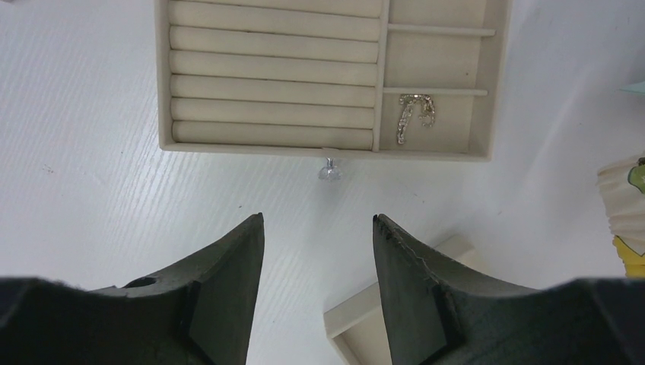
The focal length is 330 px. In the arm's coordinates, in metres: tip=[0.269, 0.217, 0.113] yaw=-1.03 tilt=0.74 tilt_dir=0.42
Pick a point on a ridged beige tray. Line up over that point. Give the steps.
Ridged beige tray: at (287, 72)
Spot straight below the gripper: (304, 185)
Gap right in the image ≈ -0.010 m
Gap up in the image ≈ 0.080 m
Image right, in the arm's axes = (cos(yaw), sin(yaw)) = (cos(-1.03), sin(-1.03)) = (0.515, -0.857)
Image up, in the arm's axes = (-sin(yaw), cos(yaw)) = (0.857, 0.515)
Move = gap right * image right + gap up * image up = -0.010 * (0.515, -0.857) + 0.080 * (0.857, 0.515) = (0.063, 0.050) m
Target = tip + move = (0.269, 0.217) + (0.063, 0.050) = (0.332, 0.267) m
Distance to move = sqrt(0.063^2 + 0.050^2) = 0.080 m
Lined up before the move (within 0.02 m)? 0.080 >= 0.02, so no
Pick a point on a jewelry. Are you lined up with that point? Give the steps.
Jewelry: at (408, 99)
Spot straight below the gripper: (304, 185)
Gap right in the image ≈ 0.078 m
Gap up in the image ≈ 0.064 m
Image right, in the arm's axes = (cos(yaw), sin(yaw)) = (cos(-1.03), sin(-1.03)) = (0.515, -0.857)
Image up, in the arm's axes = (-sin(yaw), cos(yaw)) = (0.857, 0.515)
Move = gap right * image right + gap up * image up = 0.078 * (0.515, -0.857) + 0.064 * (0.857, 0.515) = (0.095, -0.034) m
Target = tip + move = (0.269, 0.217) + (0.095, -0.034) = (0.364, 0.183) m
Distance to move = sqrt(0.095^2 + (-0.034)^2) = 0.101 m
Lined up (within 0.02 m)? 0.101 >= 0.02, so no
